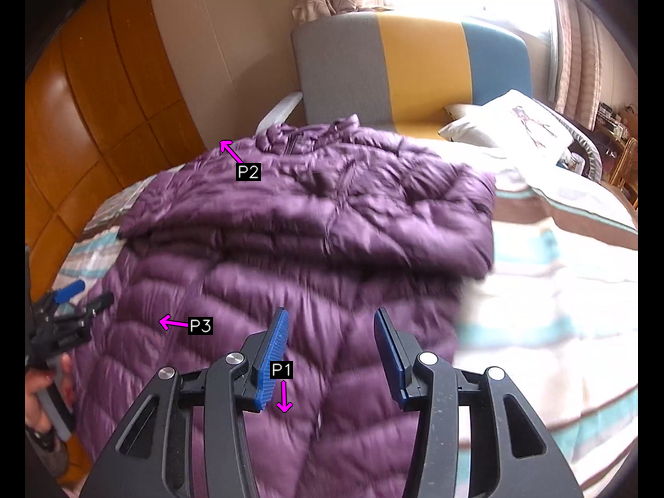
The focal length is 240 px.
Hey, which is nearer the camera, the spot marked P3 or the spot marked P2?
The spot marked P3.
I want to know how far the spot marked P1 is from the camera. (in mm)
118 mm.
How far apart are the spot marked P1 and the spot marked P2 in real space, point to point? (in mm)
1761 mm.
